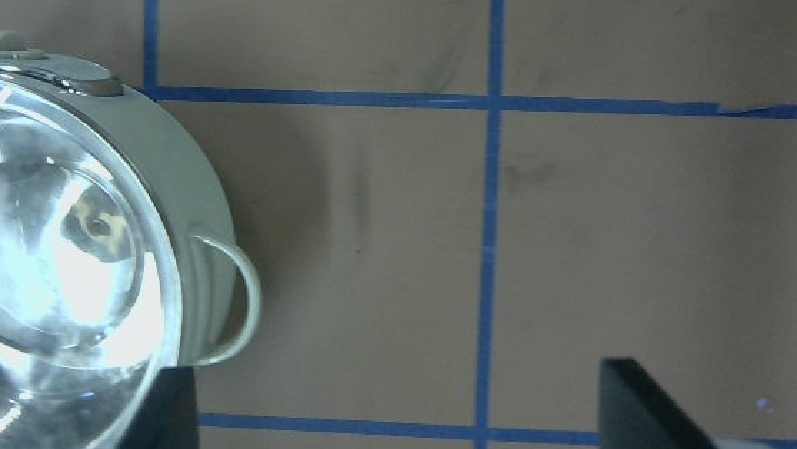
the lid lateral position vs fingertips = Left by 210 millimetres
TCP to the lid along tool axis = 255 millimetres
